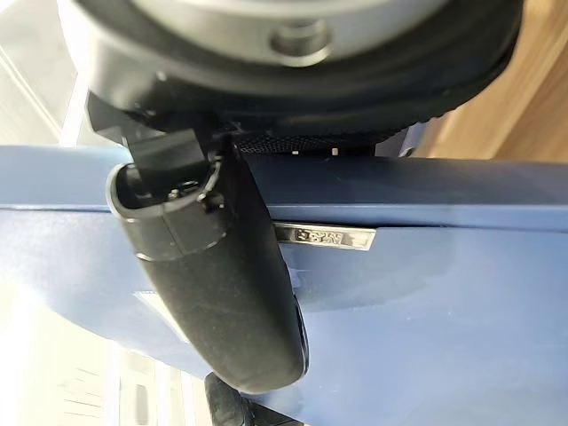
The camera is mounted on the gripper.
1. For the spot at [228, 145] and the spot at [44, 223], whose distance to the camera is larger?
The spot at [44, 223] sits farther back.
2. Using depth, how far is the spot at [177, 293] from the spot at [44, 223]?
Roughly 0.072 m.
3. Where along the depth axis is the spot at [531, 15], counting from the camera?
Estimated at 0.299 m.
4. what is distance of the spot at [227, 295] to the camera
0.069 m from the camera.
